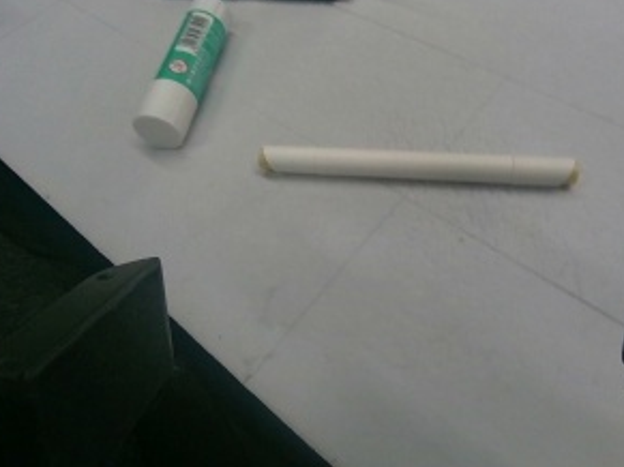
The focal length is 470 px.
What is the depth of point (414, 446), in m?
0.169
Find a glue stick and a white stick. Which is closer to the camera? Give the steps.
Glue stick: at (161, 121), depth ~ 23.1 cm
White stick: at (541, 172), depth ~ 20.4 cm
Compare the depths: 20.4 < 23.1
Closer to the camera: white stick
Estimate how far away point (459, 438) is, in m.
0.168
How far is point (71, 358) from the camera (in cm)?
6.1
